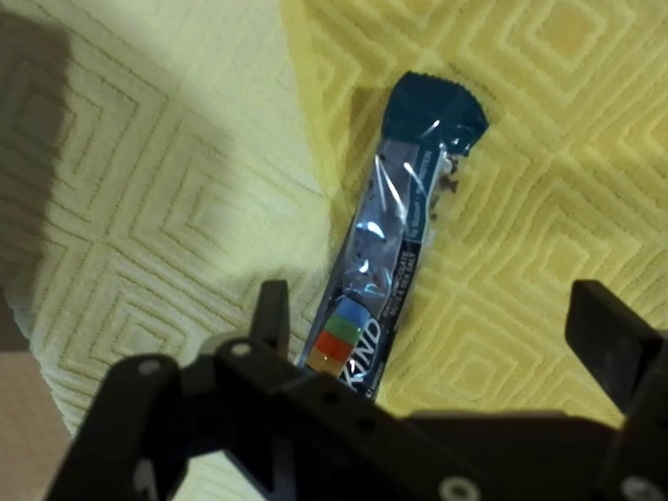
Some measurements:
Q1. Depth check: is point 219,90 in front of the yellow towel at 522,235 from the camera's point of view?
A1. yep

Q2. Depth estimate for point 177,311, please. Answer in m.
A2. roughly 0.254 m

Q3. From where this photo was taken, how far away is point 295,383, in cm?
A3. roughly 9.6 cm

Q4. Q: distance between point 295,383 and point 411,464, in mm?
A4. roughly 29 mm

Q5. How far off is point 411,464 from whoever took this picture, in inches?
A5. roughly 2.9 in

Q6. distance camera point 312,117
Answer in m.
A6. roughly 0.227 m

